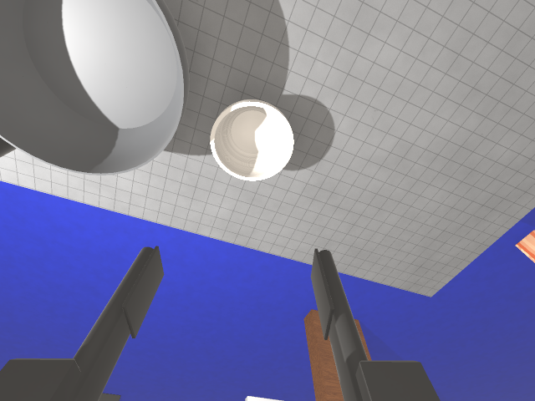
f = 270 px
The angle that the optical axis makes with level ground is 56 deg.
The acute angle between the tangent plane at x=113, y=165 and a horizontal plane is 87 deg.
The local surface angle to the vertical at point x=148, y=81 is 90 deg.
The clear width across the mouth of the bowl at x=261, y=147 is 89 millimeters.
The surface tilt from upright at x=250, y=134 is 90 deg.
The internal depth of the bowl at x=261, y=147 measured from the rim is 41 millimeters.
